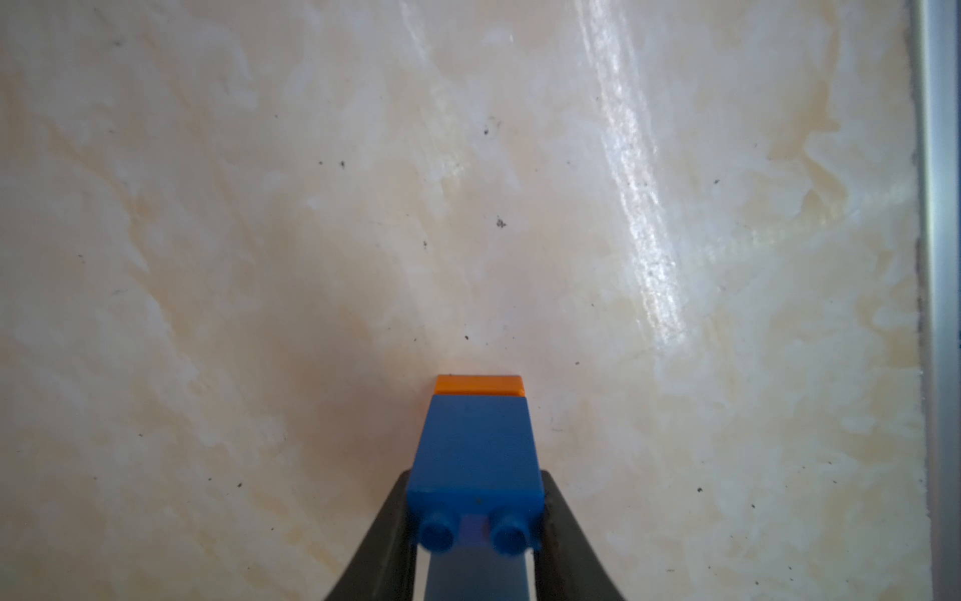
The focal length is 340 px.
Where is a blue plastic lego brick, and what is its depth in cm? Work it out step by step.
Location: (475, 487)
Edge pixels: (411, 472), (540, 476)
Apparent span = √((540 − 411)² + (476 − 472)²) = 129 px
Actual span ≈ 3.1 cm
Distance from the camera = focal length × actual span ÷ apparent span = 340 × 3.1 ÷ 129 = 8.2 cm
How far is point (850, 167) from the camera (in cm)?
10.4
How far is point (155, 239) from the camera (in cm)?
11.8
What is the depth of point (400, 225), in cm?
11.3
